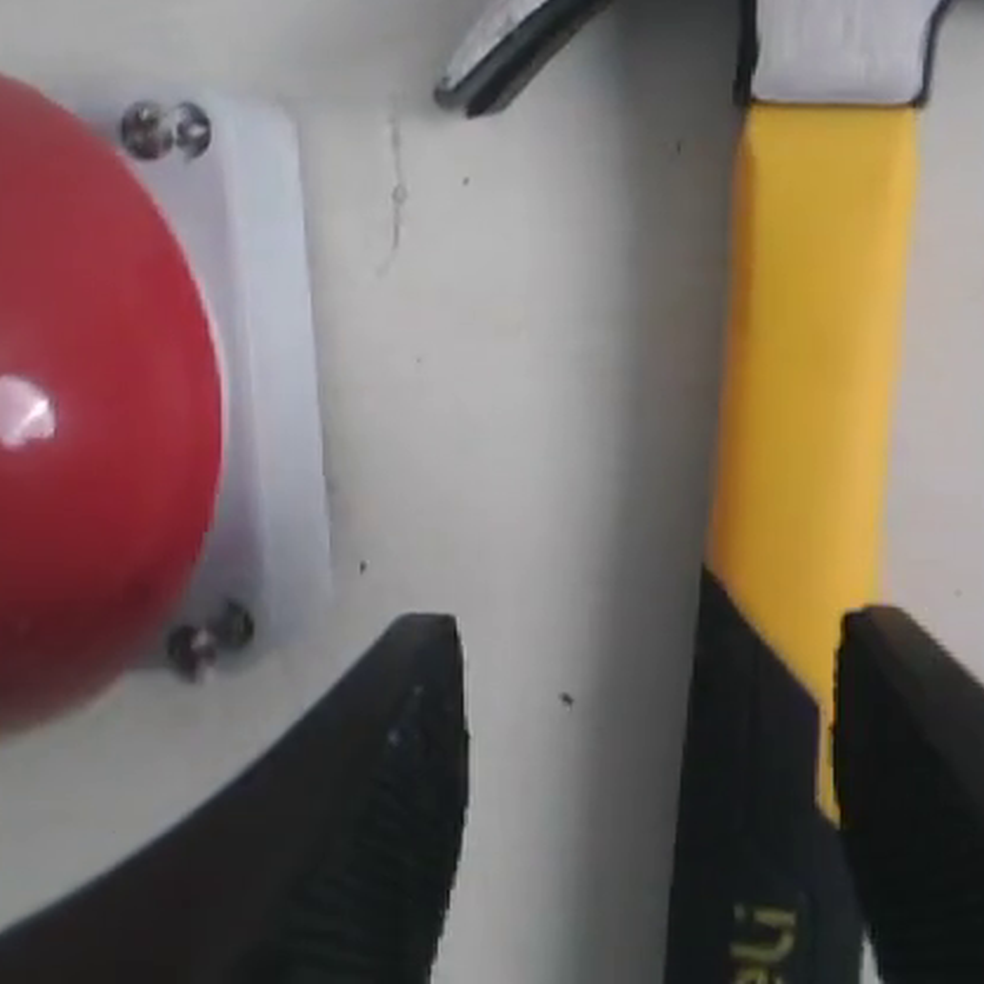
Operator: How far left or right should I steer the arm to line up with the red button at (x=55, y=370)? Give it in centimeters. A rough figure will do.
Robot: My estimate is 8 centimeters left.
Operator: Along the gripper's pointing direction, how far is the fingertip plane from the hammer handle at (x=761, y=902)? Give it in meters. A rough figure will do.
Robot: 0.03 meters more.
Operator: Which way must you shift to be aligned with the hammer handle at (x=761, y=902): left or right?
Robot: The answer is right.
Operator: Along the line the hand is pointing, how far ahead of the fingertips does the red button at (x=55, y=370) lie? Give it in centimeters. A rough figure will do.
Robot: Around 4 centimeters to go.
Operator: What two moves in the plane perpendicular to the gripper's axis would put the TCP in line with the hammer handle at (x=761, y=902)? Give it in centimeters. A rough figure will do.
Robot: It's 2 centimeters right and 6 centimeters down in the gripper's frame.
